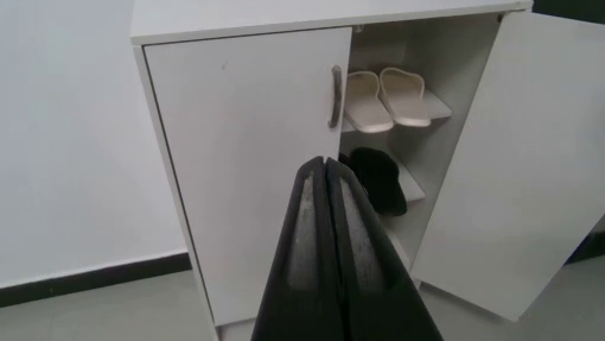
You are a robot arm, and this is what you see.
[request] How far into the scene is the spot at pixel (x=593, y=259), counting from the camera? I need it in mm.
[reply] The camera is 1113 mm from the spot at pixel (x=593, y=259).
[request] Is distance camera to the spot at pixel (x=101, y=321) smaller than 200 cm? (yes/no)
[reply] yes
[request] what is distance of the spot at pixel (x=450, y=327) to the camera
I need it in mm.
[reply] The depth is 944 mm.
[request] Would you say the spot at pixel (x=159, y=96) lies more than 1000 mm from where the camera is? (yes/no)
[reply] no
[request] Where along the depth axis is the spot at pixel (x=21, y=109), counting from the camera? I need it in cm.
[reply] Roughly 65.6 cm from the viewpoint.
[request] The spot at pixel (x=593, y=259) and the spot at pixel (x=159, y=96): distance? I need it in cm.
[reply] Somewhere around 125.0 cm.
